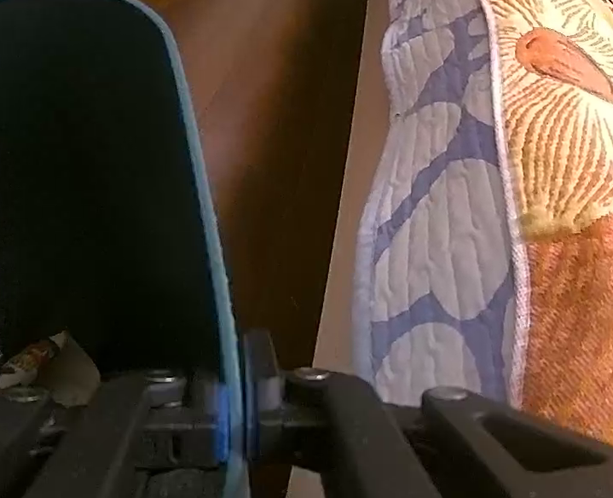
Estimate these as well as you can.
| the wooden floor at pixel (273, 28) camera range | 103.5 centimeters |
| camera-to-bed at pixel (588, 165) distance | 25.6 centimeters |
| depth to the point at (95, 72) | 20.2 centimeters |
